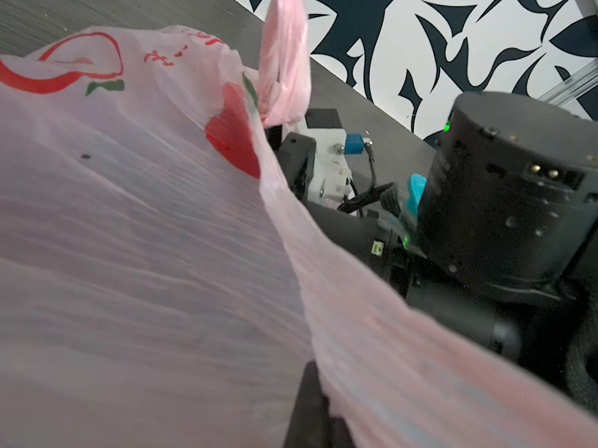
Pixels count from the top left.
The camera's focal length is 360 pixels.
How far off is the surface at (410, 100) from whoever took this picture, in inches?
29.8
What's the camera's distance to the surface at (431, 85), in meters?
0.734
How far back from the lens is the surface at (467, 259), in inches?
5.0
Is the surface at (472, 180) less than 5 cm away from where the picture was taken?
No
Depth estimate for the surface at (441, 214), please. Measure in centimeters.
12.9
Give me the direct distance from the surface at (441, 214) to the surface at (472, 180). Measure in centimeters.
1.9
